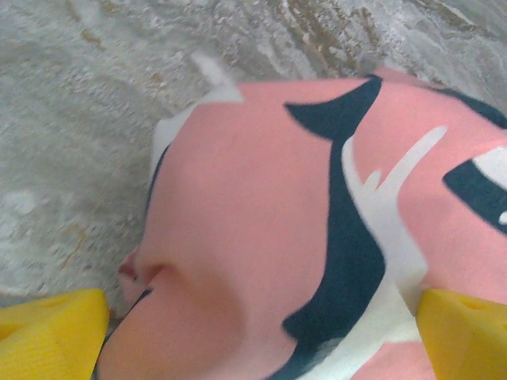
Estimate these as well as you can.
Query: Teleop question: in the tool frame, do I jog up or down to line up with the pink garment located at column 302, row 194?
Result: Up
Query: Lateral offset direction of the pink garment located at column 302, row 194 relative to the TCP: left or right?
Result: Right
